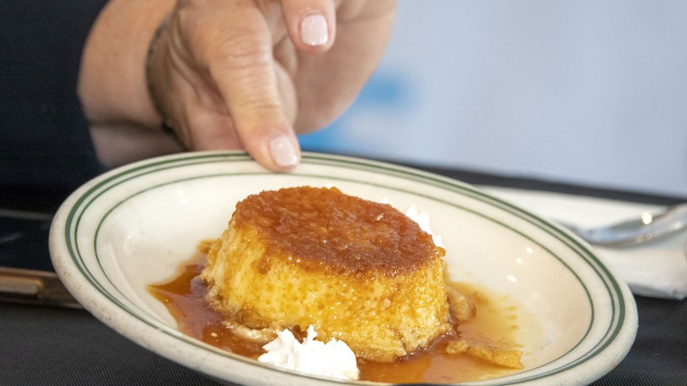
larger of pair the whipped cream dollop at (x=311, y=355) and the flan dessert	the flan dessert
